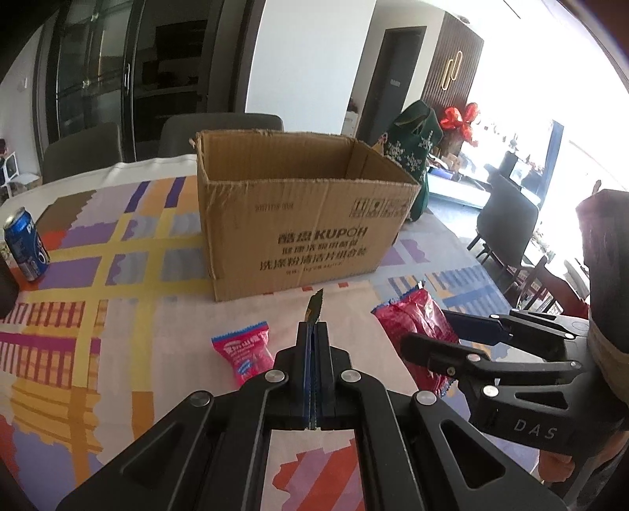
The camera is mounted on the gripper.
Give an estimate of the distance between the point at (210, 342) and the point at (408, 343). (Unit: inches) Return JSON.
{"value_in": 7.4}
Can you tell how far the point at (184, 168) is from the camera, in inches? Return JSON.
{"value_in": 19.2}
Distance of the point at (431, 161) relative to the point at (151, 279), in inches? Return JSON.
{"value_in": 100.7}
Estimate depth: the point at (431, 161). (Unit: inches) Return JSON.
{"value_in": 81.8}
Which one is closer up, the point at (408, 343) or the point at (210, 342)? Return JSON.
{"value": "point at (408, 343)"}
Distance, the point at (135, 288) to the point at (169, 192), in inches? Return JSON.
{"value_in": 9.8}
Report the depth value at the point at (169, 192). (Unit: inches) Return JSON.
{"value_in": 15.9}
